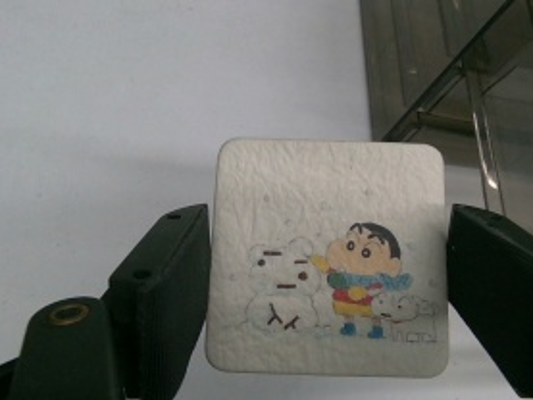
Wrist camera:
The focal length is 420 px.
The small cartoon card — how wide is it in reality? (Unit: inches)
2.0 in
